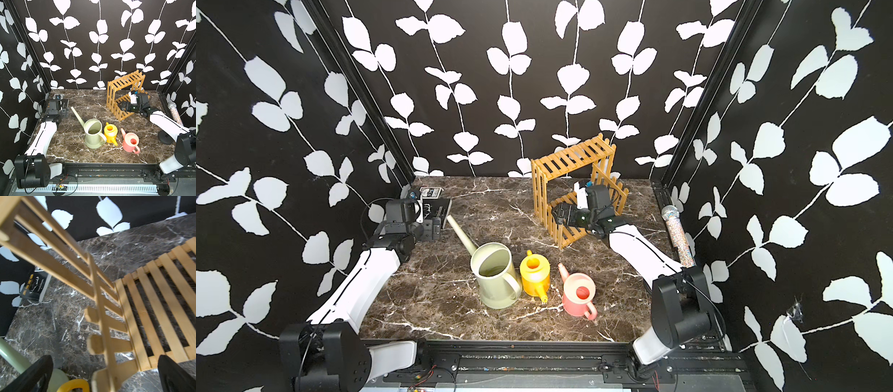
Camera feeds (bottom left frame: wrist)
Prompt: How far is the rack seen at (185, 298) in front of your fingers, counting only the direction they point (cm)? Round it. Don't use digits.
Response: thirteen centimetres

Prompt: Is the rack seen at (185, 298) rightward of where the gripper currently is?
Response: yes

